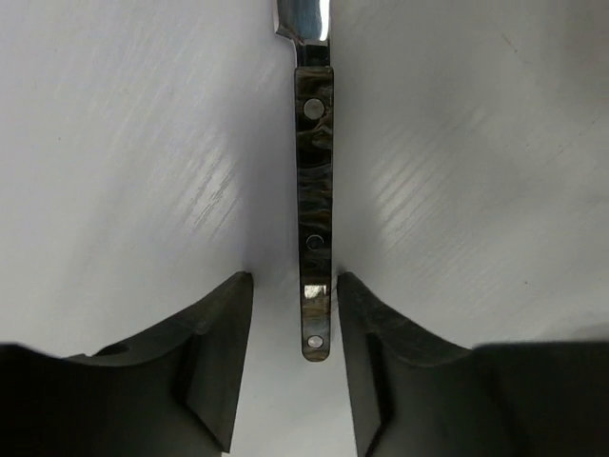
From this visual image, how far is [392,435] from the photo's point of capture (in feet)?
0.206

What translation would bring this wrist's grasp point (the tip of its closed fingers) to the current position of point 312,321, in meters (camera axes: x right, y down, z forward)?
(0.008, 0.019, 0.001)

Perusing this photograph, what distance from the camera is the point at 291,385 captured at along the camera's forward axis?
0.566ft

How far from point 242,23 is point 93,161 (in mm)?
70

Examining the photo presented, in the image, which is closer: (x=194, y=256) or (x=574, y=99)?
(x=574, y=99)

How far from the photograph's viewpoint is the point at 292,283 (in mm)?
148

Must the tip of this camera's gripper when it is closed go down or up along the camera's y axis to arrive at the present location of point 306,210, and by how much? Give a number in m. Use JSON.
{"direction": "up", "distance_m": 0.024}

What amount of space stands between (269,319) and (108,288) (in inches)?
2.65

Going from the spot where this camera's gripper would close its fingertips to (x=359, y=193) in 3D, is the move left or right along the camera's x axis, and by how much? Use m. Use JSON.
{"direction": "right", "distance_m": 0.024}

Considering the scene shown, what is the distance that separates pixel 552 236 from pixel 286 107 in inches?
4.21

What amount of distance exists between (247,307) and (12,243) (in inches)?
3.82

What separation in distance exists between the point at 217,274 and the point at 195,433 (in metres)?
0.078

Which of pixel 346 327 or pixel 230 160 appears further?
pixel 230 160

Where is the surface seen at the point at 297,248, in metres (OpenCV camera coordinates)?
(-0.004, 0.005, 0.141)

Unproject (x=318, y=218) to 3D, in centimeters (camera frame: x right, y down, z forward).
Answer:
(0.4, -0.5, 13.1)

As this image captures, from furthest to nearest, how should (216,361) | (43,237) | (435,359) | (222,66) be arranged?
(43,237) > (222,66) > (216,361) > (435,359)

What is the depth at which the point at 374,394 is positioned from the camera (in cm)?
6.3

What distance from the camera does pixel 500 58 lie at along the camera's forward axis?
11.2cm

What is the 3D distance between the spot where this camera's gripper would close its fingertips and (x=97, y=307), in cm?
8.5

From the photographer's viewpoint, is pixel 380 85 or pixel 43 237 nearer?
pixel 380 85

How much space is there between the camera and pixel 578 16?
106 mm

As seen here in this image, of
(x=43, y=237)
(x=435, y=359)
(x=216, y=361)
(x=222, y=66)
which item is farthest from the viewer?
(x=43, y=237)

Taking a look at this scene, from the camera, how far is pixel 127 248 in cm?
14.4

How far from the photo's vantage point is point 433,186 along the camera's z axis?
0.424ft

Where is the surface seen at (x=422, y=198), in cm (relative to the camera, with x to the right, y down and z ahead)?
(4.1, -1.3, 13.2)

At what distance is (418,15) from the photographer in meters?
0.108

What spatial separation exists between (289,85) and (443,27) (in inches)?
1.91
